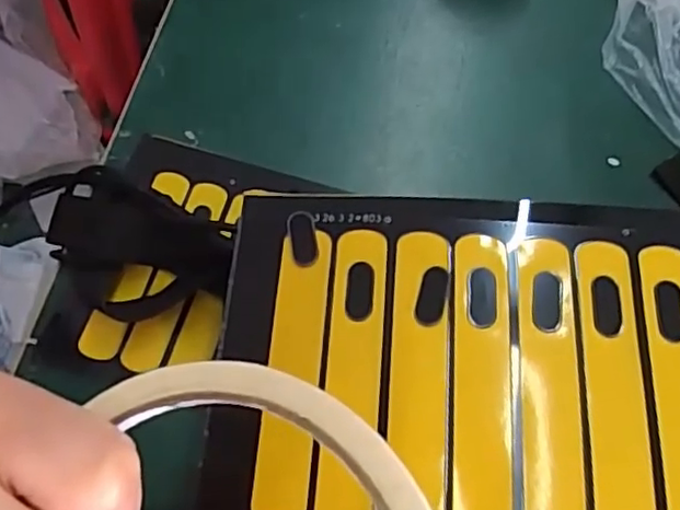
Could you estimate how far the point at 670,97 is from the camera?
0.291 metres

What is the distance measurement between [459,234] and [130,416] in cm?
12.9

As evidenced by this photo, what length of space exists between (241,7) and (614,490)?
0.963 feet

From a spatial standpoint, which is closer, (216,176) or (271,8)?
(216,176)

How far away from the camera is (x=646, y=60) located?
0.983 feet

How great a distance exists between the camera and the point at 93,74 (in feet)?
3.241

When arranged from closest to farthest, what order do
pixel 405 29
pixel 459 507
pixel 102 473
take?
1. pixel 102 473
2. pixel 459 507
3. pixel 405 29

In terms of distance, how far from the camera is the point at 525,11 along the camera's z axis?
37.1 cm

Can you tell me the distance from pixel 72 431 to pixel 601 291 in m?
0.162

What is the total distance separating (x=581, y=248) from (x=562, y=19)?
214mm

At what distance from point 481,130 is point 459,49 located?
0.156ft

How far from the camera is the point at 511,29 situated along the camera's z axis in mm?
365

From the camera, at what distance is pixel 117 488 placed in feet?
0.383

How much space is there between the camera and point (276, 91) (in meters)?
0.343

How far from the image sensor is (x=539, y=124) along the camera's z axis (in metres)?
0.354

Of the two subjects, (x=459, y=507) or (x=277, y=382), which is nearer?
(x=277, y=382)

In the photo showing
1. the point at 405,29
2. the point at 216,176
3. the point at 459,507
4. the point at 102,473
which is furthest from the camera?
the point at 405,29

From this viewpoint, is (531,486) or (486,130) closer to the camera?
(531,486)

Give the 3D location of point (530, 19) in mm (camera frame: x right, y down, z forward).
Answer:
(109, -135, 369)

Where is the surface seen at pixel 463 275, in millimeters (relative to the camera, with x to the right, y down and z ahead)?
(40, 6, 217)

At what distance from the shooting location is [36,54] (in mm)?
1007

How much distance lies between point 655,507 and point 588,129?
0.716 ft

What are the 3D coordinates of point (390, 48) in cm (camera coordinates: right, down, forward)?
(2.7, -11.1, 34.9)
